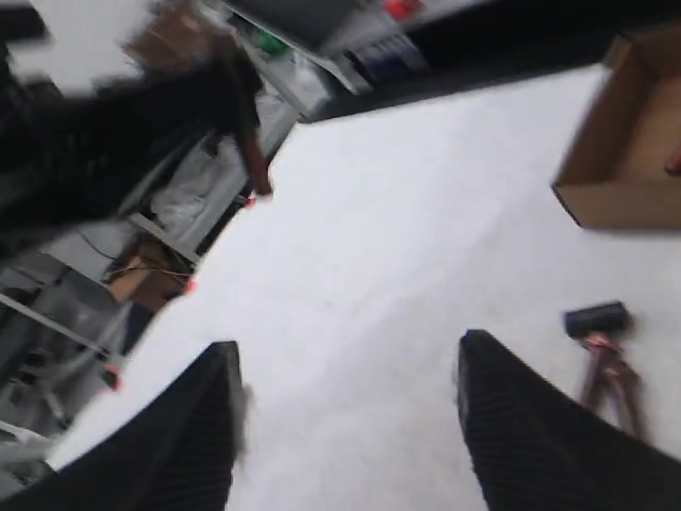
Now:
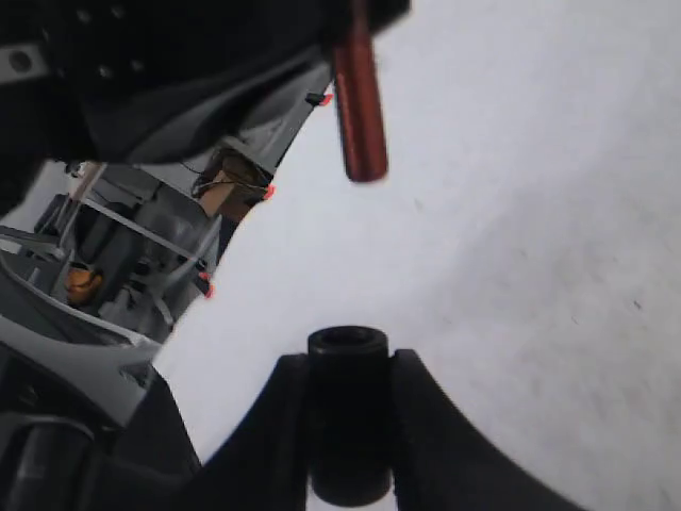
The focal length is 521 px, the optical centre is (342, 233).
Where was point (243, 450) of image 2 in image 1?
on the gripper
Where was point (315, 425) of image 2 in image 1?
on the gripper
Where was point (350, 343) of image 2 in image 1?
moved
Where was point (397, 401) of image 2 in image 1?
on the gripper
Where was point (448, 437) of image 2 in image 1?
on the gripper
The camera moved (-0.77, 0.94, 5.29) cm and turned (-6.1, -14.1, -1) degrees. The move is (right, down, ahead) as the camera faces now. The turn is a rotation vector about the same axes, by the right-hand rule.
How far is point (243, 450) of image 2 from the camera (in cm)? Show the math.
Match in image 1: it moves with the camera, so can't triangulate
Depth by eye ≈ 7.9 cm
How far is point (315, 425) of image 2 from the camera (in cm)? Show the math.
Match in image 1: it moves with the camera, so can't triangulate
Depth by eye ≈ 10.6 cm
